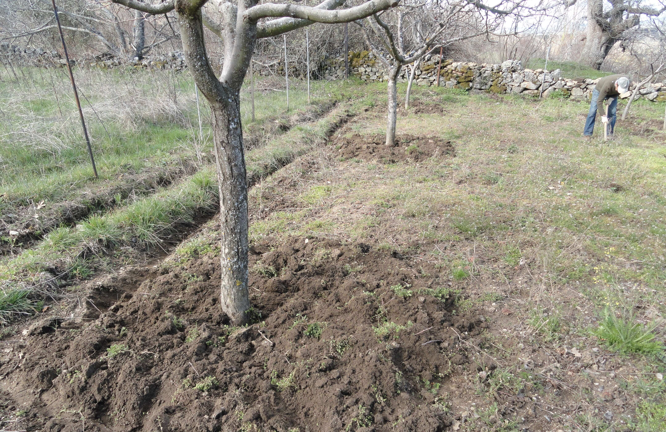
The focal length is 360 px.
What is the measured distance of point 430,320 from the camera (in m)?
3.01

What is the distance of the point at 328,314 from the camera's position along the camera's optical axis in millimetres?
3078

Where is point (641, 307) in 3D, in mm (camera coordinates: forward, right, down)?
(3244, 2809, 831)

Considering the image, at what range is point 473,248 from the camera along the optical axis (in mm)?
4090

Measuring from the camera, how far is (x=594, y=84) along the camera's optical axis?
12.2 meters

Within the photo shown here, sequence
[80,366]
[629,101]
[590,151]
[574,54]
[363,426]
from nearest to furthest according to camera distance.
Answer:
1. [363,426]
2. [80,366]
3. [590,151]
4. [629,101]
5. [574,54]

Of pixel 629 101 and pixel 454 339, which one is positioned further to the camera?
pixel 629 101

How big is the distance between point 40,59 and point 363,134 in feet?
43.3

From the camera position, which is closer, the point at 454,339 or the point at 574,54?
the point at 454,339

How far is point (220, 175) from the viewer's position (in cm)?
259

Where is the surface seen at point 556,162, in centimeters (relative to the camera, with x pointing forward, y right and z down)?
(665, 416, -100)

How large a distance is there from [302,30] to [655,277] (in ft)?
50.1

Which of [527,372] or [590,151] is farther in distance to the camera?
[590,151]

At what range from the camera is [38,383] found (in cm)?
250

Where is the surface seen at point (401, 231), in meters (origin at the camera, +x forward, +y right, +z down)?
(4.50, 0.86, 0.19)

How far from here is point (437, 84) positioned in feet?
47.5

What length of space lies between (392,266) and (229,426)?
216 cm

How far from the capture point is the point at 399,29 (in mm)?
7277

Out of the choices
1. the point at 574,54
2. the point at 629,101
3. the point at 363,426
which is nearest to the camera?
the point at 363,426

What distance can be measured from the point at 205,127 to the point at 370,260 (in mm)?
6582

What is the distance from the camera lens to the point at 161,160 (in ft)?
22.0

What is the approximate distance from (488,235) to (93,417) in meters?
4.19

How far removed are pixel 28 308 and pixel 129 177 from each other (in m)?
3.20
